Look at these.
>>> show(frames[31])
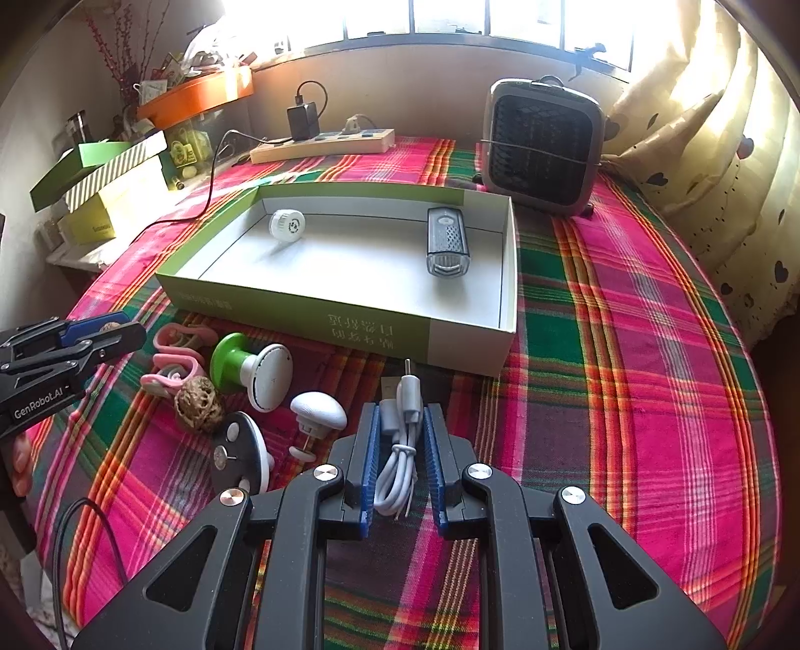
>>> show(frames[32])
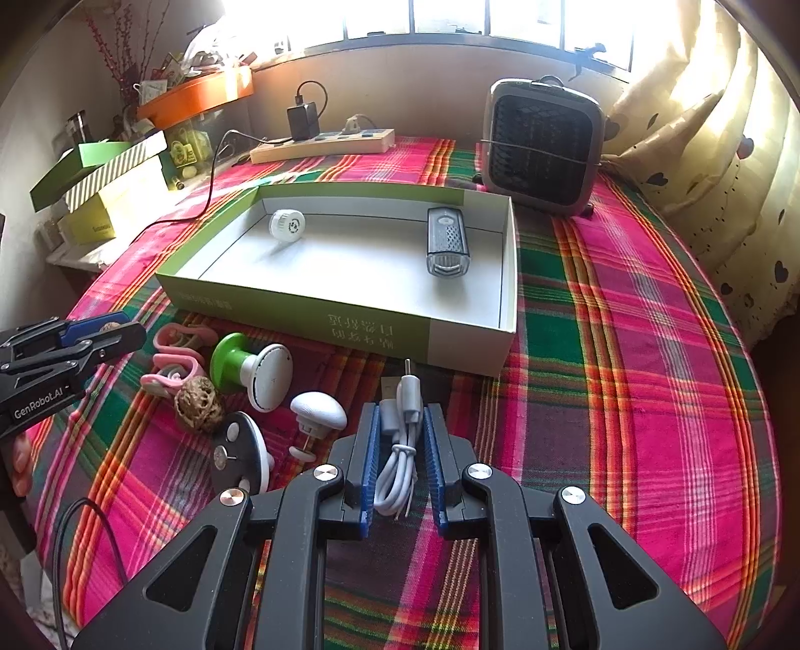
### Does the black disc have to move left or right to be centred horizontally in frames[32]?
Right.

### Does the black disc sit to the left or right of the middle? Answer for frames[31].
Left.

